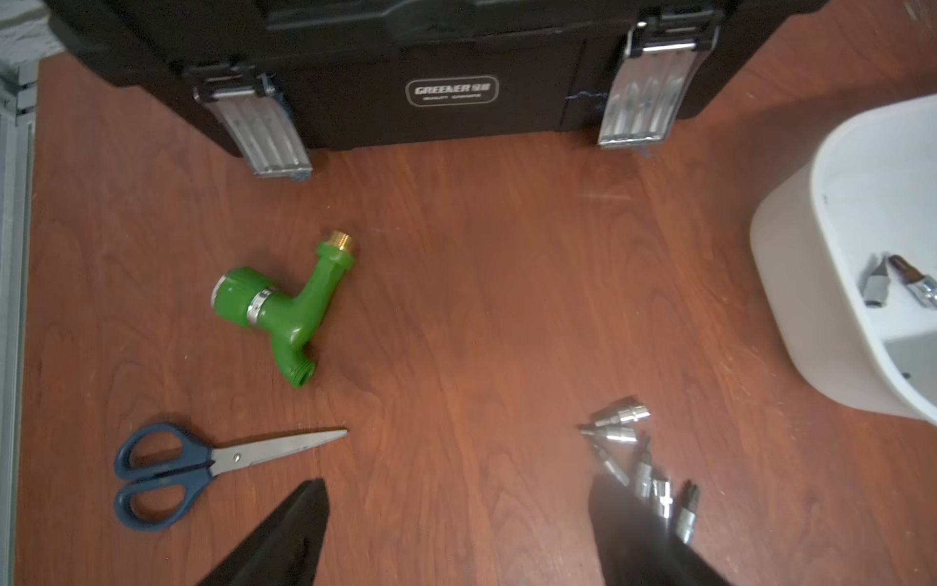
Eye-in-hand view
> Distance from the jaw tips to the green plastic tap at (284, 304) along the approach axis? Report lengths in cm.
Looks like 14.3 cm.
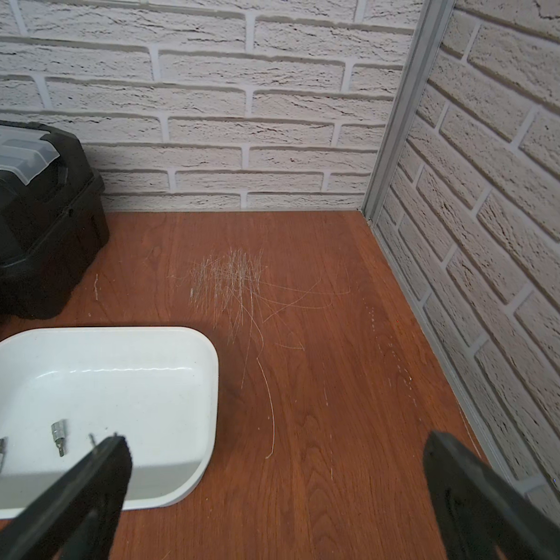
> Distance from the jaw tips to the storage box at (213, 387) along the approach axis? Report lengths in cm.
Looks like 18.0 cm.
